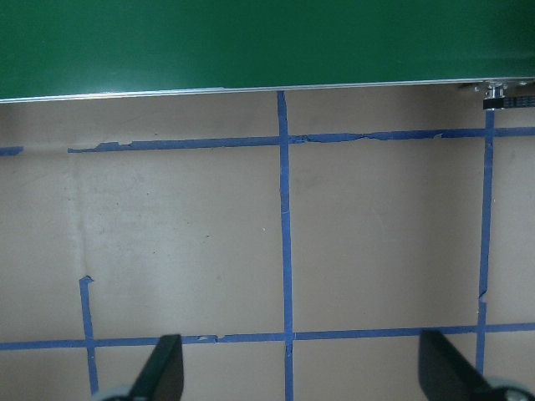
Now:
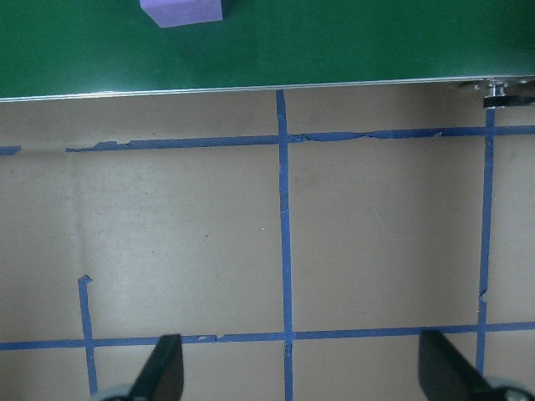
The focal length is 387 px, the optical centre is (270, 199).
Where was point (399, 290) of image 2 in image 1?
[400, 291]
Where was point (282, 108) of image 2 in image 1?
[283, 109]
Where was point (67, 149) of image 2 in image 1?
[69, 150]
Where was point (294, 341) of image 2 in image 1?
[295, 341]
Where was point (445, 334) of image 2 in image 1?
[446, 335]
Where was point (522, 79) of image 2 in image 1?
[521, 81]
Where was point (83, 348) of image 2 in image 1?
[84, 348]
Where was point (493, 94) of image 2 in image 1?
[493, 96]
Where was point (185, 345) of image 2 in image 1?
[185, 345]
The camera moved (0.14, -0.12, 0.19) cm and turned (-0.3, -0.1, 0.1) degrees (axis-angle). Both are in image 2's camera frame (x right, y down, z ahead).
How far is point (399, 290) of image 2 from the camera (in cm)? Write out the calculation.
Match in image 1: (400, 291)
Lens distortion: small
Without the rotation = (400, 291) rotated by (0.3, 0.1, -0.1) degrees = (401, 289)
Shift in x = 401 - 399 = 2 px, too small to triangulate
Depth: about 47.2 cm
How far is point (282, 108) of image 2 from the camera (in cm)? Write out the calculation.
Match in image 1: (283, 109)
Lens distortion: small
Without the rotation = (283, 109) rotated by (0.3, 0.1, -0.1) degrees = (284, 107)
Shift in x = 284 - 282 = 2 px, too small to triangulate
Depth: about 44.3 cm
